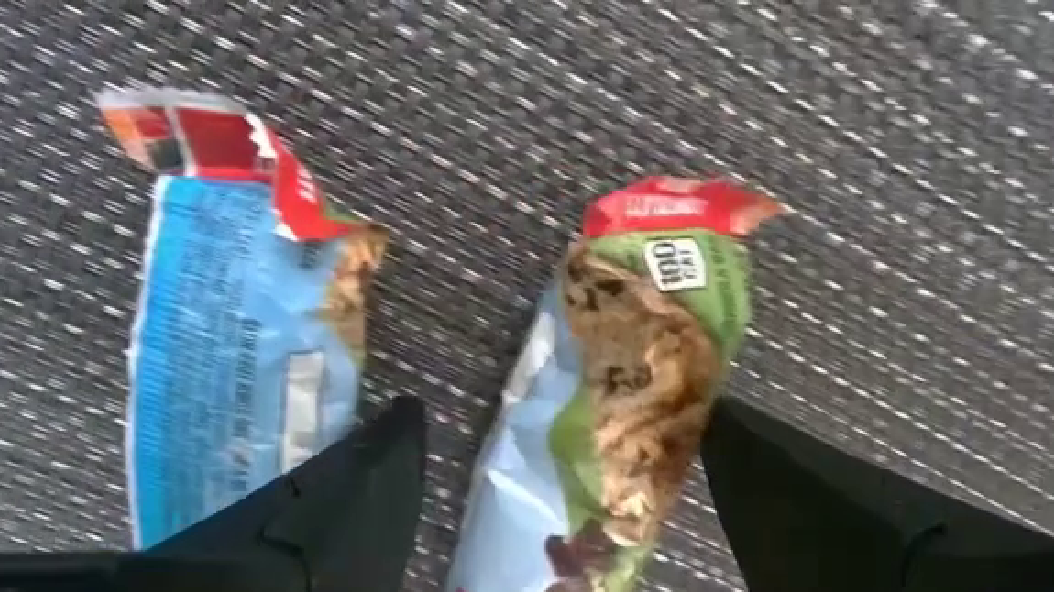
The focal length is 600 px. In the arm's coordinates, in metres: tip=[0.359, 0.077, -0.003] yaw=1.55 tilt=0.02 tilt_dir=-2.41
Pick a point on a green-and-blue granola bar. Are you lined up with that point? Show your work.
Green-and-blue granola bar: pixel (620, 413)
Spot straight below the gripper: (578, 426)
Gap right in the image ~ 0.005 m
Gap up in the image ~ 0.011 m
Image right, in the arm's axes = (cos(yaw), sin(yaw)) = (cos(1.55), sin(1.55)) = (0.021, 1.000)
Image up, in the arm's axes = (-sin(yaw), cos(yaw)) = (-1.000, 0.021)
Move = gap right * image right + gap up * image up = 0.005 * (0.021, 1.000) + 0.011 * (-1.000, 0.021) = (-0.011, 0.005) m
New position = tip + move = (0.359, 0.077) + (-0.011, 0.005) = (0.348, 0.082) m
Distance to move = sqrt((-0.011)**2 + 0.005**2) = 0.012 m
Lined up (within 0.02 m)? 0.012 < 0.02, so yes
